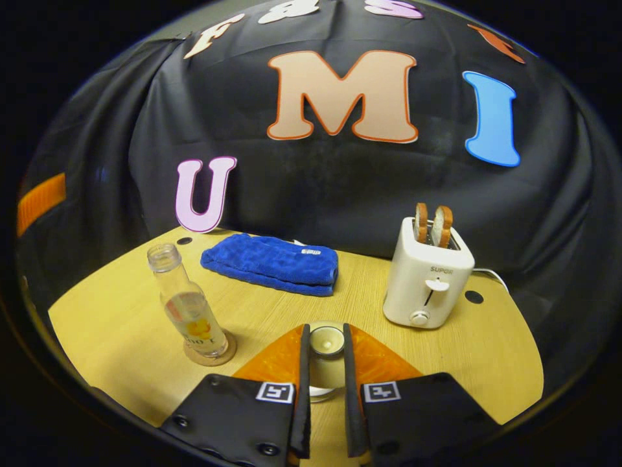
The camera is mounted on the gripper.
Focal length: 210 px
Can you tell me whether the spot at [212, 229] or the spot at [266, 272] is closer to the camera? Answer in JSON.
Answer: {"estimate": "spot at [266, 272]"}
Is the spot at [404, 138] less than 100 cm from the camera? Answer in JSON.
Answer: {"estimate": true}
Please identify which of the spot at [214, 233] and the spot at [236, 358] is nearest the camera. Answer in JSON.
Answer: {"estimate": "spot at [236, 358]"}
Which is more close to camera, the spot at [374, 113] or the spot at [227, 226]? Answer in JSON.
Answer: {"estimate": "spot at [374, 113]"}
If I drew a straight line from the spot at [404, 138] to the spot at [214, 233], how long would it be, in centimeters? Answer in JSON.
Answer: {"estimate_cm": 68.4}
